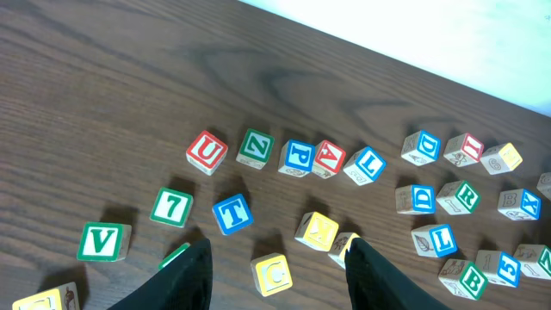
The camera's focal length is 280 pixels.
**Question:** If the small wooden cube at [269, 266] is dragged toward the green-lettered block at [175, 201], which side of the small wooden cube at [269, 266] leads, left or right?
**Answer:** left

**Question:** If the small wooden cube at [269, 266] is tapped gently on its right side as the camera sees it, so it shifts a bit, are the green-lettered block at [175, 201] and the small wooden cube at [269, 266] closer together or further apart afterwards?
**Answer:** closer together

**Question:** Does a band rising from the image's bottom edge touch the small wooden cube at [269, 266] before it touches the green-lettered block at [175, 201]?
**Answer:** yes

